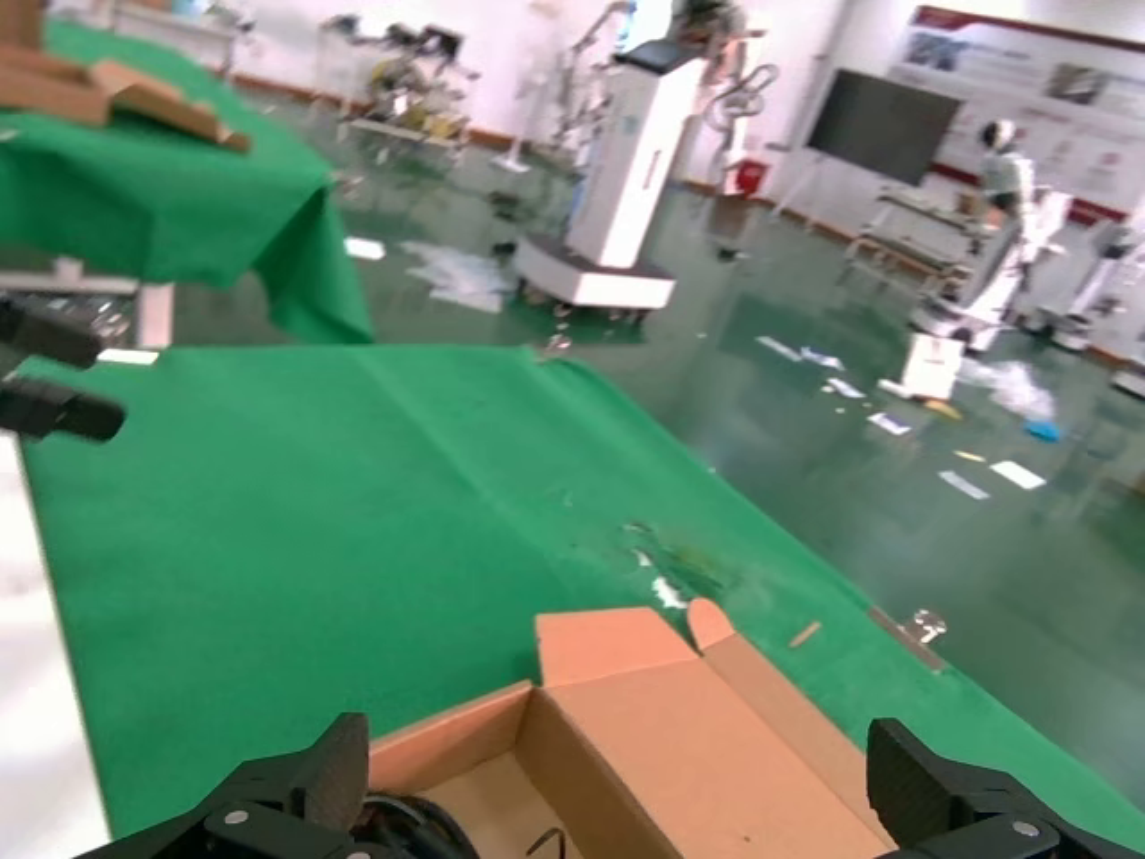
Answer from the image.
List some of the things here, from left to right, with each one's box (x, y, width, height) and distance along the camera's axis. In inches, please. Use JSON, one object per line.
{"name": "open cardboard box", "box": [0, 0, 250, 152], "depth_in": 41.4}
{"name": "white paper sheet", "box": [345, 238, 40, 23], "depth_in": 122.9}
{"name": "open cardboard box", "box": [370, 600, 525, 259], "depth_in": 14.8}
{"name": "clear plastic bag", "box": [401, 242, 111, 71], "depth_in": 124.1}
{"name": "white mobile robot", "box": [513, 39, 192, 281], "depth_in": 116.0}
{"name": "black monitor screen", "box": [807, 70, 154, 116], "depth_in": 217.5}
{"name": "white mobile robot", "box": [911, 120, 161, 233], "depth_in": 178.6}
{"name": "clear plastic bag", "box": [957, 358, 99, 64], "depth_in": 166.5}
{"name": "white paper sheet", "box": [991, 462, 56, 28], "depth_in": 123.0}
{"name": "white mobile robot", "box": [1023, 222, 122, 131], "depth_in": 188.5}
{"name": "blue plastic object", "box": [1025, 421, 36, 21], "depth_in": 146.3}

